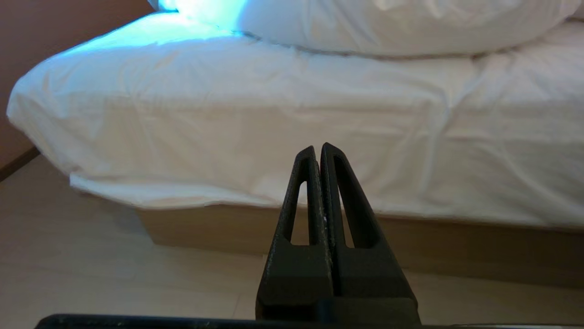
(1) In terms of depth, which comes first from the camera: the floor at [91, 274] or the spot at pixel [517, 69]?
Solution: The spot at pixel [517, 69].
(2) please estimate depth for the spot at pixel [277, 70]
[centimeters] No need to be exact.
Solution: The depth is 56 centimeters.
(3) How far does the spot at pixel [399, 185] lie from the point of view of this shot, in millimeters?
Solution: Its depth is about 560 millimeters.
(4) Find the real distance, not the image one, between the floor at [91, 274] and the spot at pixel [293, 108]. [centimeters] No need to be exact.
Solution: About 84 centimeters.
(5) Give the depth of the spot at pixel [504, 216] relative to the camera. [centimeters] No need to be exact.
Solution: Looks like 54 centimeters.
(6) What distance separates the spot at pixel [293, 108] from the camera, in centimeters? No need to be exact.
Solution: 53 centimeters or so.
